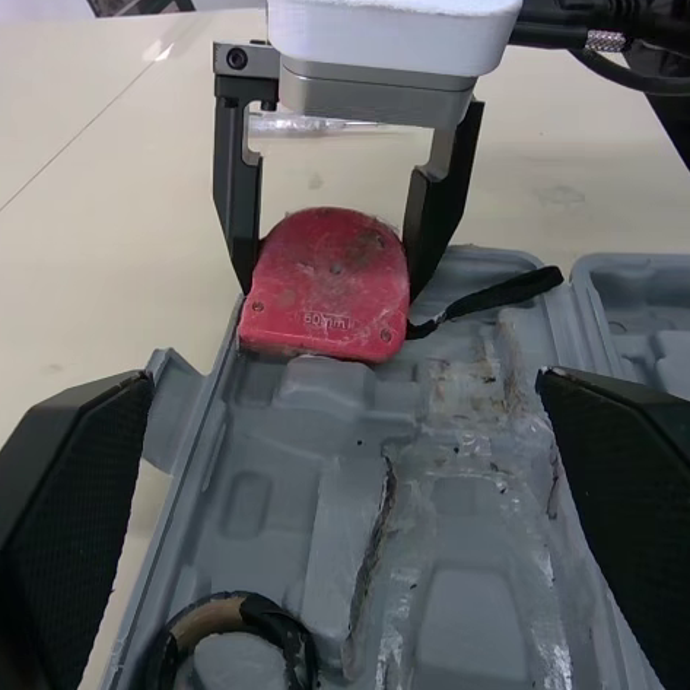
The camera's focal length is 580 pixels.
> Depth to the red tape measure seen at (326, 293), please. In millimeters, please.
204 mm
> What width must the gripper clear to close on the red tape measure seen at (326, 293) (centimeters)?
5.6 cm
